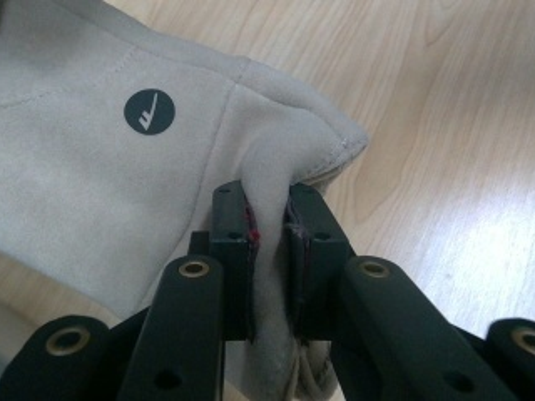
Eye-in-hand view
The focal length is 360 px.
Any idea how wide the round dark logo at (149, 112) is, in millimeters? 21 millimeters
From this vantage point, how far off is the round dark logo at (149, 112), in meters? 0.159 meters
